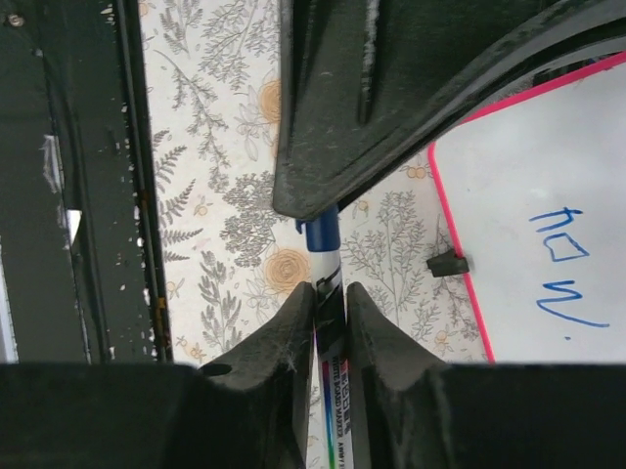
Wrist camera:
The photo places the spot at pixel (305, 175) at a depth of 12.2 cm.
The range from the camera to the spot at pixel (321, 319) is 13.3 cm.
Between the spot at pixel (468, 141) and the spot at pixel (429, 195), the one lying at greater depth is the spot at pixel (429, 195).
